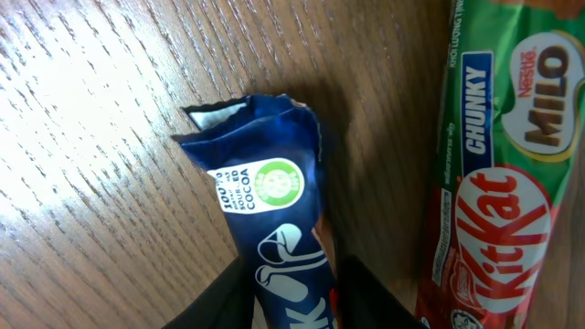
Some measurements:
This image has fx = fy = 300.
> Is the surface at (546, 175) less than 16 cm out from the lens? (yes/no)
yes
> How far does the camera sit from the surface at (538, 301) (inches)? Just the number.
4.6
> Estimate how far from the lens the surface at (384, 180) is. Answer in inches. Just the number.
3.6
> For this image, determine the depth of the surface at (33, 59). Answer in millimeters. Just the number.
69
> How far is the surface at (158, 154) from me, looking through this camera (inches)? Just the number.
3.2
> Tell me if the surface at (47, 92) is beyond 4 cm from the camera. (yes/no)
yes
